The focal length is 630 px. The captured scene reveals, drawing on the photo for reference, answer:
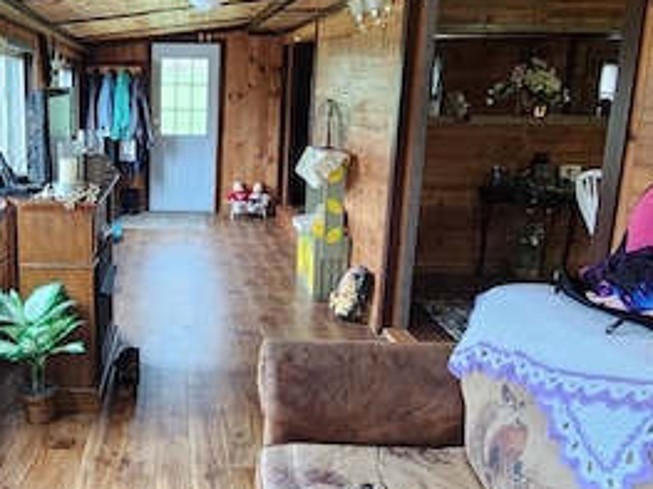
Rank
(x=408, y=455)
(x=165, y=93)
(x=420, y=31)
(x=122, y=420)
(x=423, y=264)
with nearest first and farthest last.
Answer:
(x=408, y=455)
(x=122, y=420)
(x=420, y=31)
(x=423, y=264)
(x=165, y=93)

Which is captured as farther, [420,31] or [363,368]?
[420,31]

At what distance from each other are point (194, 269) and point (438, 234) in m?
1.93

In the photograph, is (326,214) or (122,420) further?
(326,214)

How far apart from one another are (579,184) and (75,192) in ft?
6.89

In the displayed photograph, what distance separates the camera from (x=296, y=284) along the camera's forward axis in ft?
16.8

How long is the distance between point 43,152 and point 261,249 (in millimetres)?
2264

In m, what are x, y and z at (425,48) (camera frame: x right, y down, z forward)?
(0.46, -1.04, 3.59)

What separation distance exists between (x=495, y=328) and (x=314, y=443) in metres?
0.61

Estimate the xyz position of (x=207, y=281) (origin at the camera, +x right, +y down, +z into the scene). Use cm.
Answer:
(-98, 29, 494)

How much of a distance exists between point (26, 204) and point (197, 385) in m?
1.27

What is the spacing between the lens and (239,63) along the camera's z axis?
24.0ft

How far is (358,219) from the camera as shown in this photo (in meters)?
4.50

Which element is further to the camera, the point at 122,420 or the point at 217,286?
the point at 217,286

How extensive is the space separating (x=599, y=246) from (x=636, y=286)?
67 cm

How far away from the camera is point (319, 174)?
487cm

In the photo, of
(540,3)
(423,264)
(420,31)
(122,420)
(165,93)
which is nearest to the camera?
(122,420)

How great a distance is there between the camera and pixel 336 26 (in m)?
5.16

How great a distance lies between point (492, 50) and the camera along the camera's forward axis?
521cm

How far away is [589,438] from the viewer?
139cm

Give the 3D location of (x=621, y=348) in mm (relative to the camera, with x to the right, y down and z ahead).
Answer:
(516, 193, 1405)

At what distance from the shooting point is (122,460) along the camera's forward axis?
2.48m

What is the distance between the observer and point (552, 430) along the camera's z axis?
1.50 m
